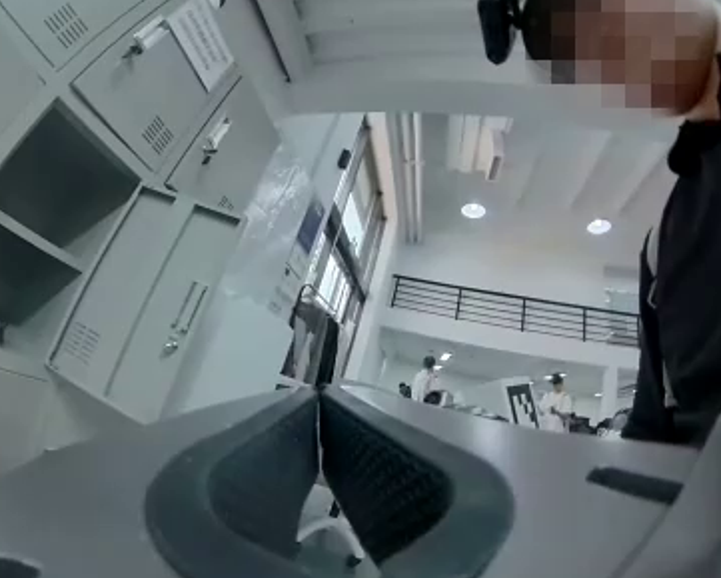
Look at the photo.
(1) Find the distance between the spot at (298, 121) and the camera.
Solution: about 1.954 m
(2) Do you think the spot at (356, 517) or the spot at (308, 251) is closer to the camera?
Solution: the spot at (356, 517)
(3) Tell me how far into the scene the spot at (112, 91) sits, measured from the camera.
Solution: about 0.378 m
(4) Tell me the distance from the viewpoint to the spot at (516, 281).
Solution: about 5.844 m
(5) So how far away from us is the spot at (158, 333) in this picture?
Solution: about 0.468 m
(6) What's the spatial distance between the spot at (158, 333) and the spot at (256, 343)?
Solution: about 0.573 m
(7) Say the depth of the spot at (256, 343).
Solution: about 1.030 m
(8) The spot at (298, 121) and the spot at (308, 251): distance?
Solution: about 1.002 m
